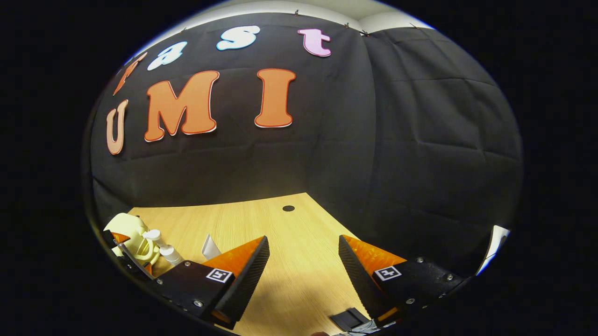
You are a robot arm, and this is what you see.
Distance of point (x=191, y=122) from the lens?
About 43.8cm
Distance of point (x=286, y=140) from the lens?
About 65.7cm
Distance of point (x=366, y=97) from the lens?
About 61.1cm
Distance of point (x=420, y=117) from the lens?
About 45.7cm
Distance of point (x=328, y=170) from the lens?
About 78.4cm
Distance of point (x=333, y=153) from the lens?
About 75.2cm
